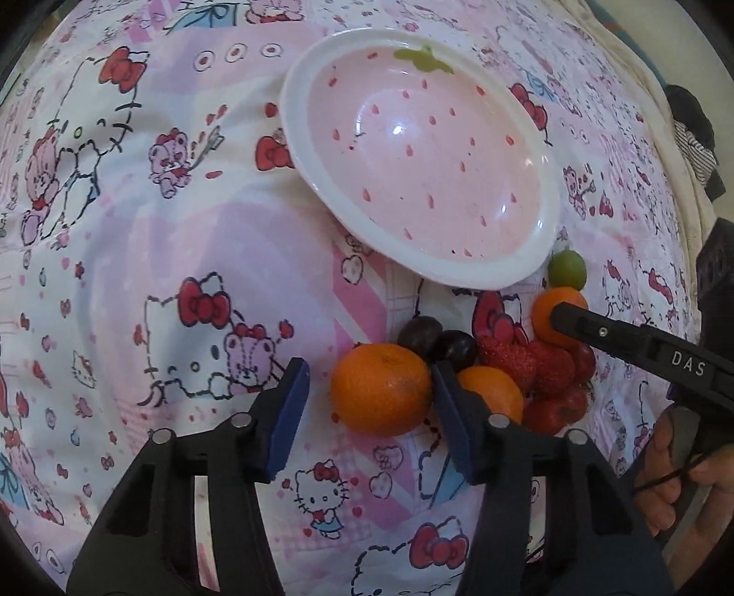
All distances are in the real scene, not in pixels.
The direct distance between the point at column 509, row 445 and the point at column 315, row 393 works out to 86 millimetres.
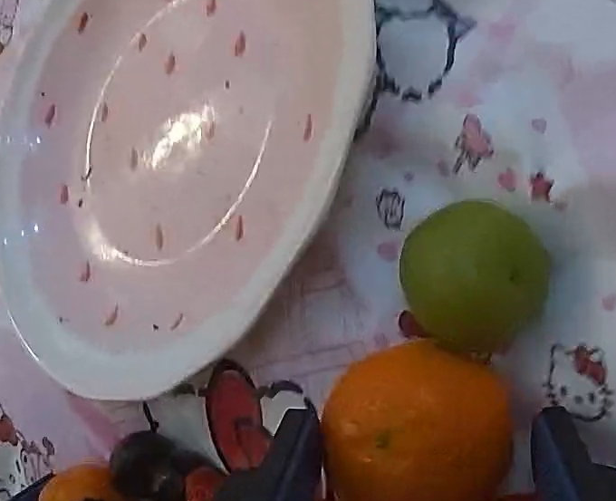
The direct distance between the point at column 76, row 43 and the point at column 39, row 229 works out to 85 millimetres.
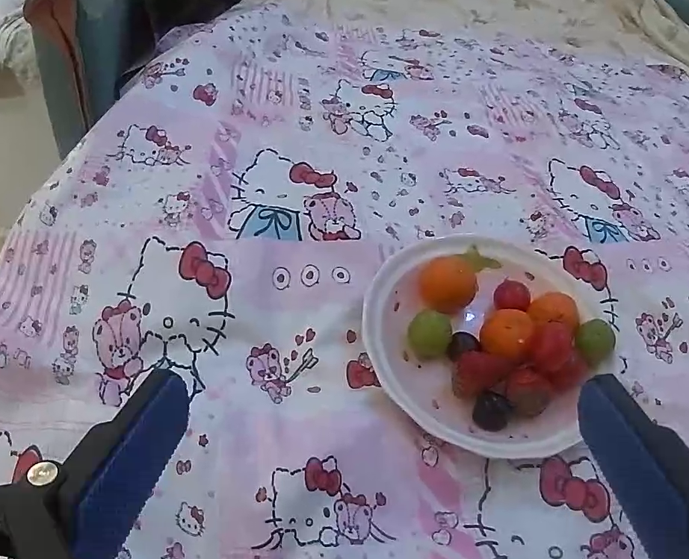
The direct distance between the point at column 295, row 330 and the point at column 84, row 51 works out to 376 millimetres.
